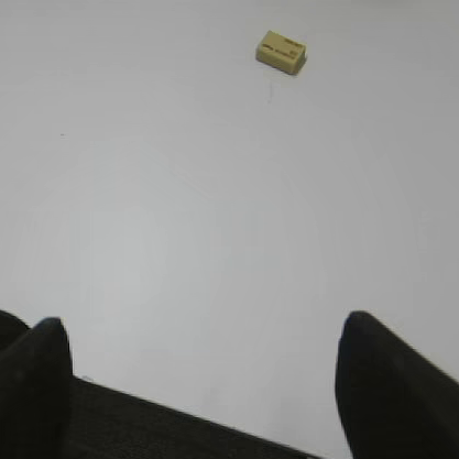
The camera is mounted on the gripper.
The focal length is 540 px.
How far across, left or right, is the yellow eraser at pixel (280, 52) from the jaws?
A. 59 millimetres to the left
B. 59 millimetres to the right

B

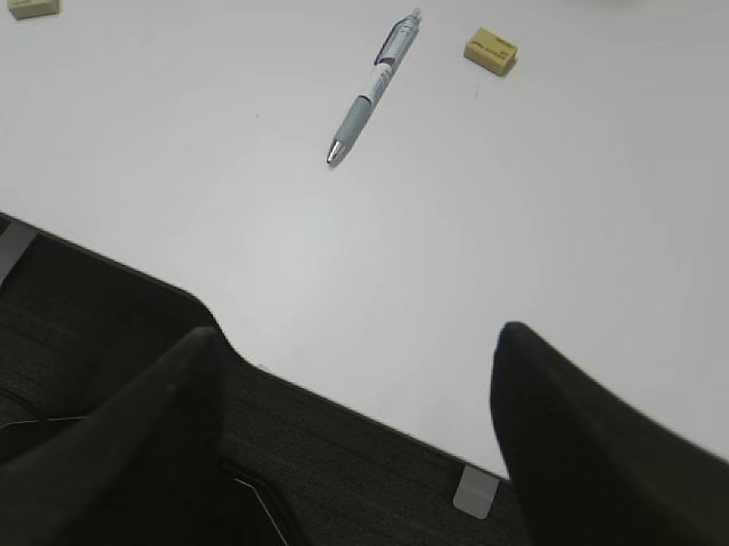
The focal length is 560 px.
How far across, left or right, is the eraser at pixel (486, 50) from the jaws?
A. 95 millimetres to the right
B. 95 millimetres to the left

A

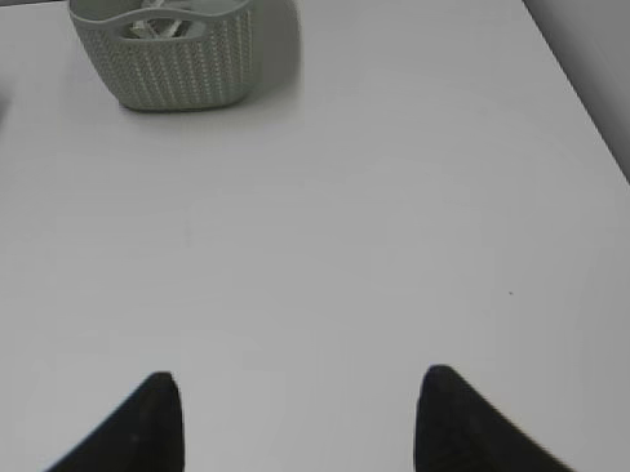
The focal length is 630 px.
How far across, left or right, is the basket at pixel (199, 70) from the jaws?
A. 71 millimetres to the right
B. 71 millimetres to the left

B

